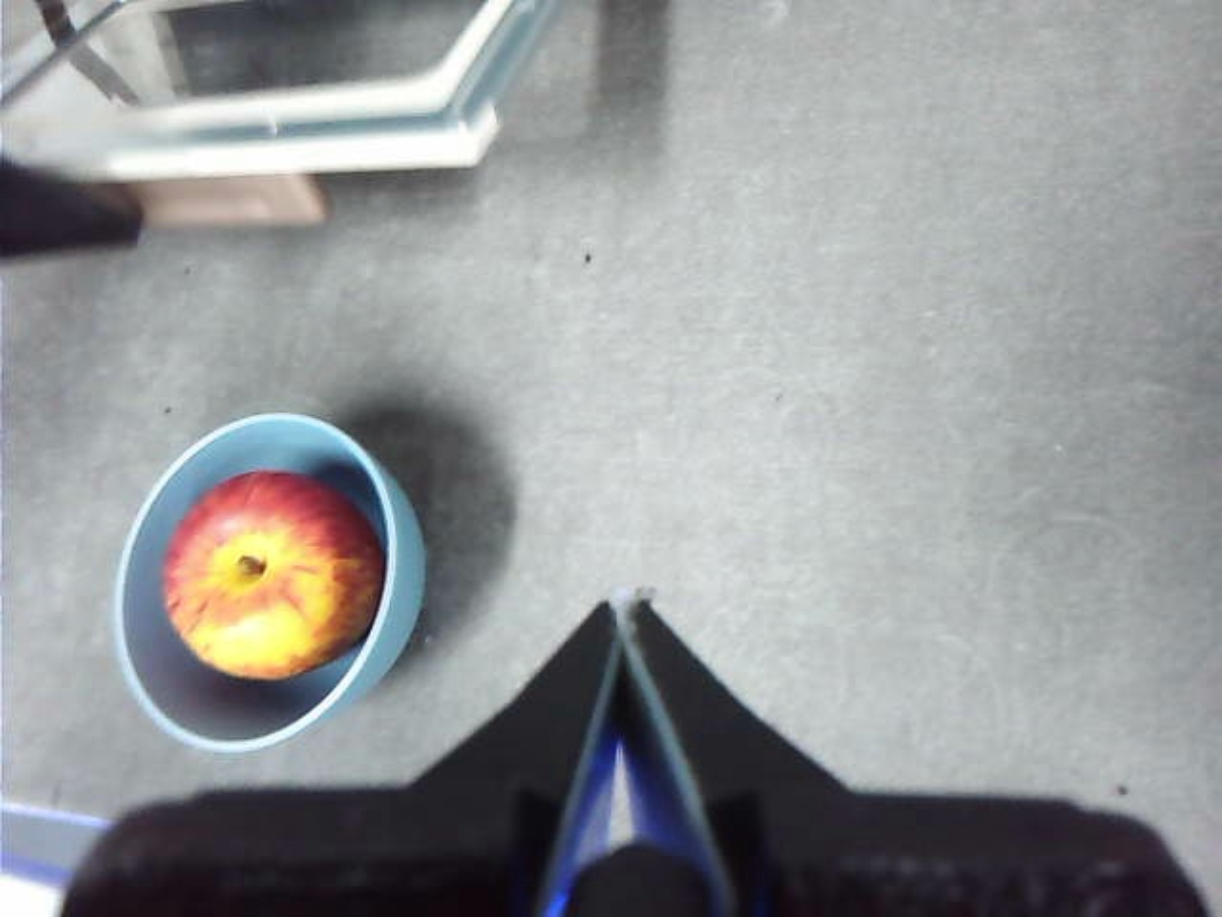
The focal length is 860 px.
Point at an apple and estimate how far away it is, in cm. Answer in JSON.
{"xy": [273, 562], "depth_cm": 30.6}
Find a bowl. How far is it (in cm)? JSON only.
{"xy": [214, 711], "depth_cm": 32.0}
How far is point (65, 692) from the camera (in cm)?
39.7
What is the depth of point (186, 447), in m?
0.41
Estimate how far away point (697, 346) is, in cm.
34.1
